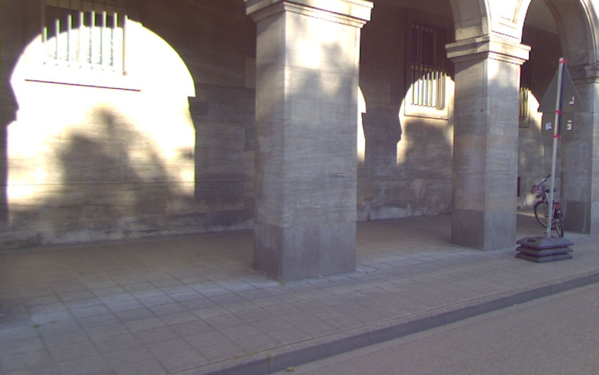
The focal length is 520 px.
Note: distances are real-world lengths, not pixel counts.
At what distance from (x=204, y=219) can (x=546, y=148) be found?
428 inches

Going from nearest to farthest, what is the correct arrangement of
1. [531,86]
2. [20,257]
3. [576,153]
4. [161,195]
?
[20,257], [161,195], [576,153], [531,86]

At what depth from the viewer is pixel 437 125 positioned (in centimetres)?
1235

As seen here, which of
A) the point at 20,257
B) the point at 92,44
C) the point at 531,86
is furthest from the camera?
the point at 531,86

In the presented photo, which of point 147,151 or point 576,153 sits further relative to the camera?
point 576,153

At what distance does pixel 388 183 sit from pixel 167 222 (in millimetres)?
4948

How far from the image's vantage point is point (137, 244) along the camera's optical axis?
26.4 feet

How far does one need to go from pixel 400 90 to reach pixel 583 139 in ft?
13.3

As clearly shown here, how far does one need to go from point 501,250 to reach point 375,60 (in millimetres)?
5091

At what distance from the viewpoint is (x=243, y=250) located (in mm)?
7665

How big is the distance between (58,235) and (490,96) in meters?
6.86

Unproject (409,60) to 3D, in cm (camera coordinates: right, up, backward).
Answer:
(254, 281, -1170)

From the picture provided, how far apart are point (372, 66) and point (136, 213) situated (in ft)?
18.6

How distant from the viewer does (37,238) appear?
7.91 m

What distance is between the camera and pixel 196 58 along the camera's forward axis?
29.6 ft

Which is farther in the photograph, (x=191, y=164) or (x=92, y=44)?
(x=191, y=164)

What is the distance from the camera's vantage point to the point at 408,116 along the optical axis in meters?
11.8

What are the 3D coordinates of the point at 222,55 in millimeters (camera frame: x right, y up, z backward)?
(-1333, 2220, -9281)

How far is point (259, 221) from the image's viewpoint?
6.55m

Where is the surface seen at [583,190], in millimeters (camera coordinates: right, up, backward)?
(5929, -67, -10281)

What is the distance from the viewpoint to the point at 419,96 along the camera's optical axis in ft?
40.4

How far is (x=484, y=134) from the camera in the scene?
8.14 metres

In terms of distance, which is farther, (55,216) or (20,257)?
(55,216)
